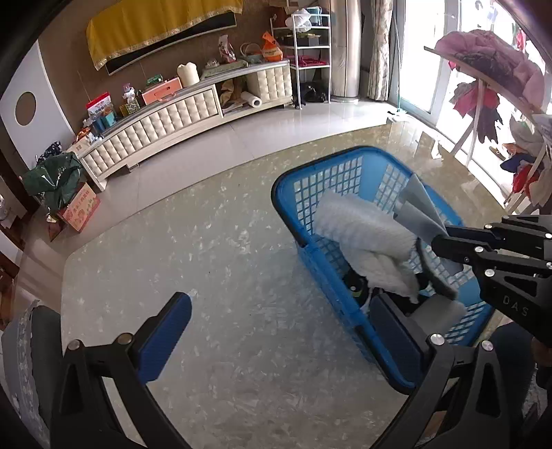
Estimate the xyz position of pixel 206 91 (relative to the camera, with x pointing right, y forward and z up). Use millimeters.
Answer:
(-479, 1117, 924)

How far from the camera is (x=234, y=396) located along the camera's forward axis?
0.685 feet

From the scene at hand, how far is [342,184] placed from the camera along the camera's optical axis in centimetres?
27.4

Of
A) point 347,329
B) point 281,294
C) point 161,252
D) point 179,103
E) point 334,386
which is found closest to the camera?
point 334,386

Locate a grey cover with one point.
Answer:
(21, 345)

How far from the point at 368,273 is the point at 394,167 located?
0.147 metres

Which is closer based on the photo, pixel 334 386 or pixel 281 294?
pixel 334 386

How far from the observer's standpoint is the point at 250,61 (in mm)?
1127

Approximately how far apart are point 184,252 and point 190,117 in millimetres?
1272

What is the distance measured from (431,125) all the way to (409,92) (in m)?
0.367

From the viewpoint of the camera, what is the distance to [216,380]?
0.728ft

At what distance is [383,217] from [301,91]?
1.646m

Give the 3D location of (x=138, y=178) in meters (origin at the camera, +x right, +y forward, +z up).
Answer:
(-0.963, 1.183, 0.361)

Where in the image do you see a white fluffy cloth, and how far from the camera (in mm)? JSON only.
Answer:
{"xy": [366, 238], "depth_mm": 224}

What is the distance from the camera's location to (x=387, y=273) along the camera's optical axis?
200mm

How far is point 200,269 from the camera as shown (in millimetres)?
318

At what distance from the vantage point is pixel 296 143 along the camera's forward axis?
1215 millimetres

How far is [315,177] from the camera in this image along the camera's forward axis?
24.5cm

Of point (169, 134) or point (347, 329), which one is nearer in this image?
point (347, 329)

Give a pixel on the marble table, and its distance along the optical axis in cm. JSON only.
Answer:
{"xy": [207, 263], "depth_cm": 32.4}
